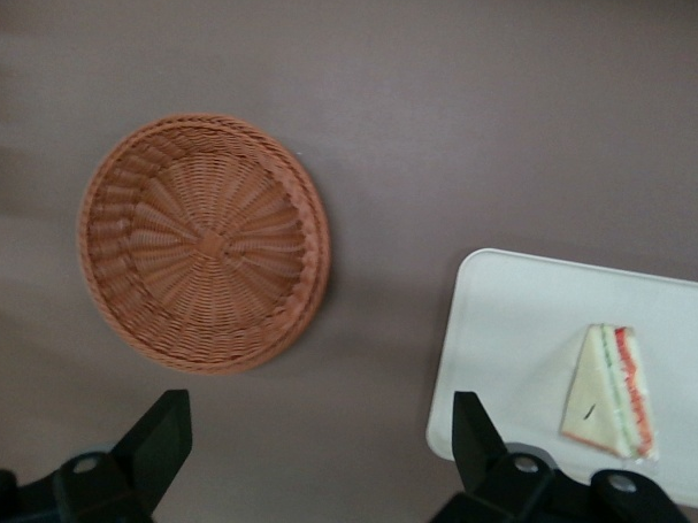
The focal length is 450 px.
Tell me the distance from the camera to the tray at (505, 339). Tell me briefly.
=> 20.9in from the camera.
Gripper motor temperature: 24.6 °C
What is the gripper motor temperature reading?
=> 24.6 °C
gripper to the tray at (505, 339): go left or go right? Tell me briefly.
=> Easy: right.
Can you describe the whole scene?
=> A round woven basket and a white tray sit on a plain grey-brown surface, seen from above. A wedge-shaped sandwich with red and green layers rests on the tray. Two black gripper fingers reach in from the bottom edge.
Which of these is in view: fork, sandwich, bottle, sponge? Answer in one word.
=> Sandwich
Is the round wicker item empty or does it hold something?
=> The round wicker item is empty.
